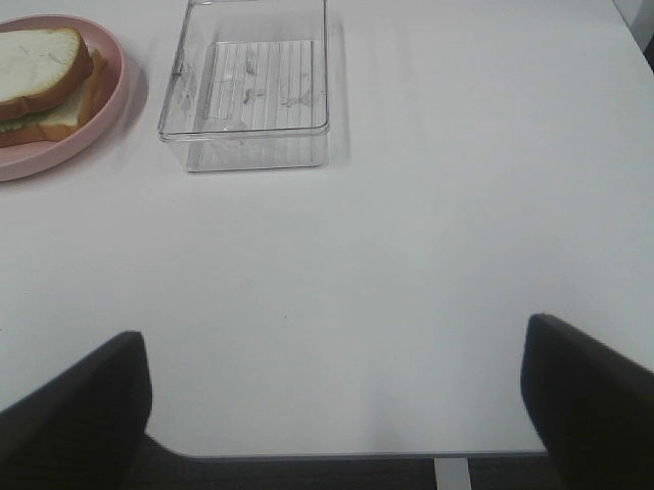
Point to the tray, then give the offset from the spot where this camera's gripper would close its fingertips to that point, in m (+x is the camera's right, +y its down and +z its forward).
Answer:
(247,88), offset (-0.075, -0.162, 0.364)

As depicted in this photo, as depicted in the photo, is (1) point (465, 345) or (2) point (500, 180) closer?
(1) point (465, 345)

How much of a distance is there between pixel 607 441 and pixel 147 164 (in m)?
0.413

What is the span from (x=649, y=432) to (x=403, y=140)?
14.94 inches

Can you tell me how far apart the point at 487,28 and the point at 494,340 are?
33.4 cm

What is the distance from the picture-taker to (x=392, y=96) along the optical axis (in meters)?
0.472

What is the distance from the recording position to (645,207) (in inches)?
15.47

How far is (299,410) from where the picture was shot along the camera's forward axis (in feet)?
1.051

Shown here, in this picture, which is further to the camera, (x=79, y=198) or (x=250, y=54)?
(x=250, y=54)

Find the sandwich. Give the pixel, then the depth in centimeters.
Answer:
[43, 80], 42.6 centimeters

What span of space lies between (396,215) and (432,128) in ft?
0.328

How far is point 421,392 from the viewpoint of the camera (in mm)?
323

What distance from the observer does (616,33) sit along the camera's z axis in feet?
1.662

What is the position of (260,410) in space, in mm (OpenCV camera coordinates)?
(-42, 116, 321)

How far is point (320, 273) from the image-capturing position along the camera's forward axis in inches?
14.69

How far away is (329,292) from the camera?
0.364 meters

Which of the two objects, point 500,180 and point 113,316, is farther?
point 500,180

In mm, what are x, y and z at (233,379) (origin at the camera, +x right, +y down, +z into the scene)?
(-61, 100, 333)

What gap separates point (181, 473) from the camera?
30.5 centimetres
